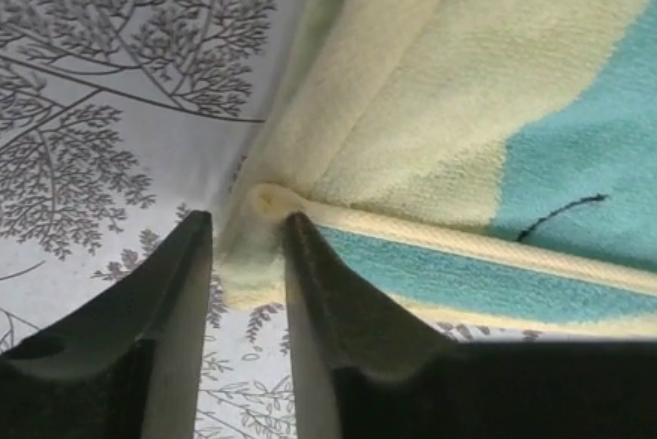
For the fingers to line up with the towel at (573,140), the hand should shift 0.08 meters right.
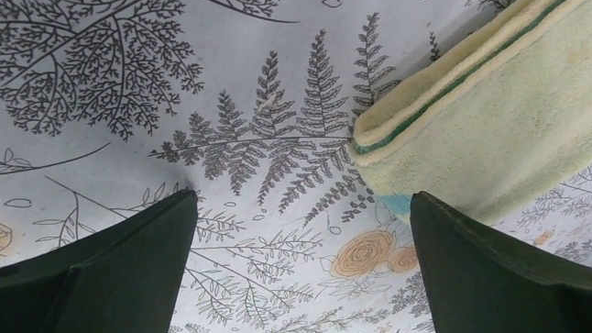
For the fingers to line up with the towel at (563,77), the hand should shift 0.11 meters right.
